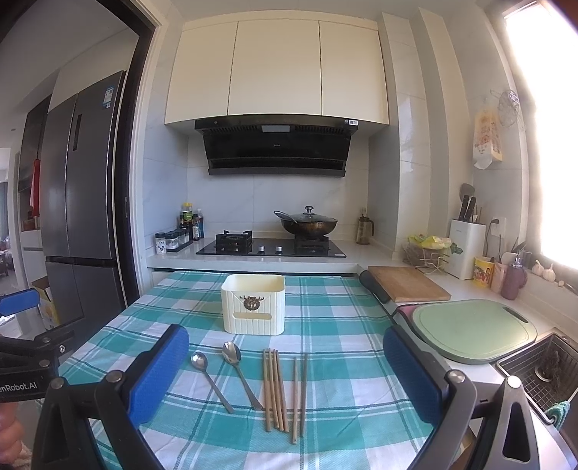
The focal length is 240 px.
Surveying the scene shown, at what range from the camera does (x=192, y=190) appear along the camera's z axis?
153.1 centimetres

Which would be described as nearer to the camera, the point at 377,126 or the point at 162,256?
the point at 162,256

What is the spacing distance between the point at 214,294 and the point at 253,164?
893mm

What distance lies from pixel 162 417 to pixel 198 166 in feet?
5.00

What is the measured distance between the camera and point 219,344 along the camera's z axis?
51.1 centimetres

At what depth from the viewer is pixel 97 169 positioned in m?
0.88

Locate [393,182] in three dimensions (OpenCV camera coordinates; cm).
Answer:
(54.8, -28.2, 113.4)

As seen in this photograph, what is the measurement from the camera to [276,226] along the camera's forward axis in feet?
5.21

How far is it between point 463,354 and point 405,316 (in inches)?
8.17

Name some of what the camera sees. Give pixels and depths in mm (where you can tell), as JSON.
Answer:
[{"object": "green cutting board", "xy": [472, 328], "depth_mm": 421}, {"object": "table", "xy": [327, 297], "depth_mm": 807}, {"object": "wok", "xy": [306, 224], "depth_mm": 1180}, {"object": "cream utensil holder", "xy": [253, 304], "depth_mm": 548}, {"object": "wooden board", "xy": [408, 284], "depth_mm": 718}, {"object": "sink", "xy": [547, 367]}]

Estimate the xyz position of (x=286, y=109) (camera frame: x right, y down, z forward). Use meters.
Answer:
(-0.011, -0.653, 1.110)

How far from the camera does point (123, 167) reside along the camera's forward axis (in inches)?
34.44

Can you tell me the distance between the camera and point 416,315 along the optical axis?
51.2cm

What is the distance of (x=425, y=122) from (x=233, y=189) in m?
1.25

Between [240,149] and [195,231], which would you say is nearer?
[240,149]

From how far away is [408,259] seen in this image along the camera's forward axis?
104.4 centimetres

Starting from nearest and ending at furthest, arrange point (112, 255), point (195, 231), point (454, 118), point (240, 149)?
point (454, 118)
point (112, 255)
point (240, 149)
point (195, 231)

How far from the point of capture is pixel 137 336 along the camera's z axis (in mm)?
490
